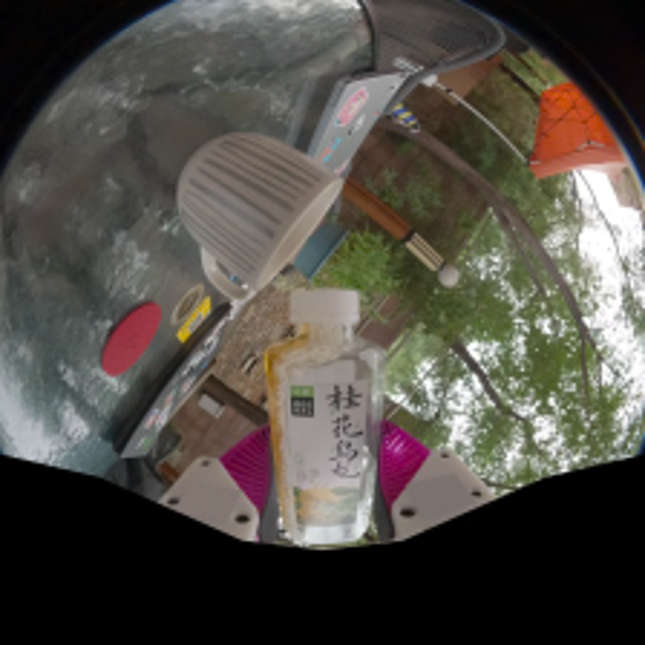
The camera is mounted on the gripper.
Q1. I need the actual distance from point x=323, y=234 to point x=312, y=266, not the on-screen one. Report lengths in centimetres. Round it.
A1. ~7 cm

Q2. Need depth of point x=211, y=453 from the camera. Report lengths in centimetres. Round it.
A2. Roughly 397 cm.

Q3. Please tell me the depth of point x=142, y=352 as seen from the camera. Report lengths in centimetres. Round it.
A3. 25 cm from the camera.

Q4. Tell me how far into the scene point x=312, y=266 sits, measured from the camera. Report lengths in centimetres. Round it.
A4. Point x=312, y=266 sits about 51 cm away.

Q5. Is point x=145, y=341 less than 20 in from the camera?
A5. yes

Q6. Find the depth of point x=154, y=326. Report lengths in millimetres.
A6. Roughly 247 mm from the viewpoint.

